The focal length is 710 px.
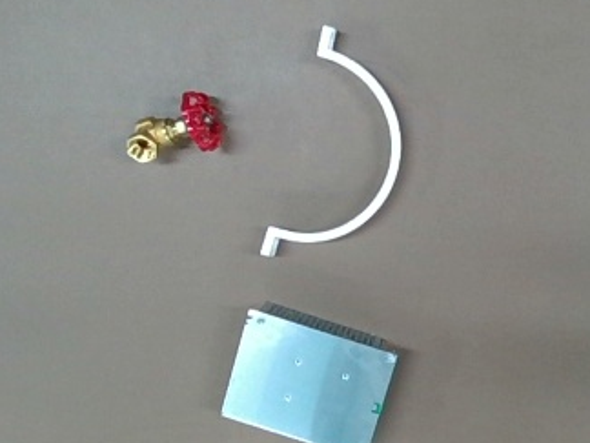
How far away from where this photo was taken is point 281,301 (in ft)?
2.073

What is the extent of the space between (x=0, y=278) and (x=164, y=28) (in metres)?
0.273

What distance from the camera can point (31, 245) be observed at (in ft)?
2.196

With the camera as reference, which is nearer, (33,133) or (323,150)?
(323,150)

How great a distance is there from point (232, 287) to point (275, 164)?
0.379ft

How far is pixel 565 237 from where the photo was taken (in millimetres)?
579

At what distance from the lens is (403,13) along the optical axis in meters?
0.586

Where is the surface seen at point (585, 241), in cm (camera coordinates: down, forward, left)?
(1.7, 57.7, -24.8)

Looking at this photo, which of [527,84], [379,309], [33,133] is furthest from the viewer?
[33,133]

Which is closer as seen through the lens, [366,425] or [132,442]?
[366,425]

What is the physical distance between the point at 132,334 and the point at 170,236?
0.322 feet

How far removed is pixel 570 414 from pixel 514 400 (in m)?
0.051

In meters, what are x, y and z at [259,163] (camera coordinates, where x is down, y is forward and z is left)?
(-0.050, 0.623, 0.029)

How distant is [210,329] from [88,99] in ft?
0.750

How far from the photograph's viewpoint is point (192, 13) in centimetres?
62.0

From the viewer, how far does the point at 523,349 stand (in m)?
0.595

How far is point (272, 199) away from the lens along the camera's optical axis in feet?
2.047

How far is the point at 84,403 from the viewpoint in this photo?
67.6cm

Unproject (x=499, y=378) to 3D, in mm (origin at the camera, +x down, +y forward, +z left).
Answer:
(138, 602, -180)

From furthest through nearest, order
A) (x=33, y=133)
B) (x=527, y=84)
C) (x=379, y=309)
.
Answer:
1. (x=33, y=133)
2. (x=379, y=309)
3. (x=527, y=84)

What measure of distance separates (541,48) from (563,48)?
0.059ft

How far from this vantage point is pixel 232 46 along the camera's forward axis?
2.024 ft
